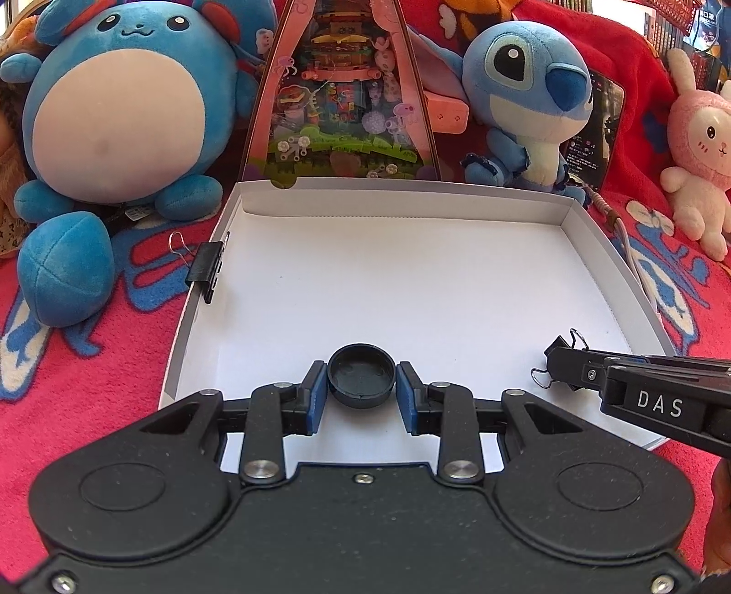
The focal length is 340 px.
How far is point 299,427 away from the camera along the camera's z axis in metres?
0.10

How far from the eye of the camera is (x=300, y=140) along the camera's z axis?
26.5 centimetres

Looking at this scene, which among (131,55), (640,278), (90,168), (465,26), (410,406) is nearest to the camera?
(410,406)

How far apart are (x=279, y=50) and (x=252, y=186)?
0.11 metres

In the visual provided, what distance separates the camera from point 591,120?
331 mm

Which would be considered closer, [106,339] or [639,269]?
[106,339]

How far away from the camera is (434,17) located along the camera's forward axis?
0.27m

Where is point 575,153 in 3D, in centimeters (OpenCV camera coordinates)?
(27.8, -17.6, 35.8)

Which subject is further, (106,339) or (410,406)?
(106,339)

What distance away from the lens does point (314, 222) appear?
0.27m

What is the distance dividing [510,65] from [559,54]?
50mm

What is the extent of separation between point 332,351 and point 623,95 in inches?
19.25

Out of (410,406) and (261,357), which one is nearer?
(410,406)

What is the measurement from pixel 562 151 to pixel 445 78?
20.2 cm

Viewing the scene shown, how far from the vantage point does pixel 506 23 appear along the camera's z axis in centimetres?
22.1

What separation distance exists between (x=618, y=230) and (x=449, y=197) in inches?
8.37

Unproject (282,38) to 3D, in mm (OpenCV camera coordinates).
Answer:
(-60, -184, 196)

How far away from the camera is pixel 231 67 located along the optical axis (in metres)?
0.22

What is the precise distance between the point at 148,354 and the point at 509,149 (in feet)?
1.09

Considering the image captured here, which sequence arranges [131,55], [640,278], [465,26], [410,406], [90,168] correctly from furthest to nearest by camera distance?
[465,26] > [640,278] > [90,168] > [131,55] > [410,406]

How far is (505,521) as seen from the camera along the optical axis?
0.146 feet

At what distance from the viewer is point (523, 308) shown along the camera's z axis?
221 millimetres

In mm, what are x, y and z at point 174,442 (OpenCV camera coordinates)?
(-43, 35, 63)
